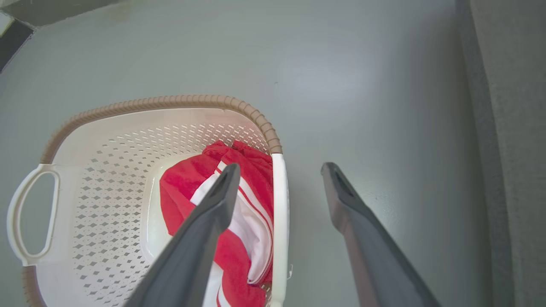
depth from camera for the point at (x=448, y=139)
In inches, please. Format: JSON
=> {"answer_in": 9.8}
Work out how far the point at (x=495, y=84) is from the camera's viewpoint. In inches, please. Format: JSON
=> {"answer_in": 7.3}
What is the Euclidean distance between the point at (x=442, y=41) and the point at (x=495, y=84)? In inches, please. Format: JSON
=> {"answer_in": 4.4}
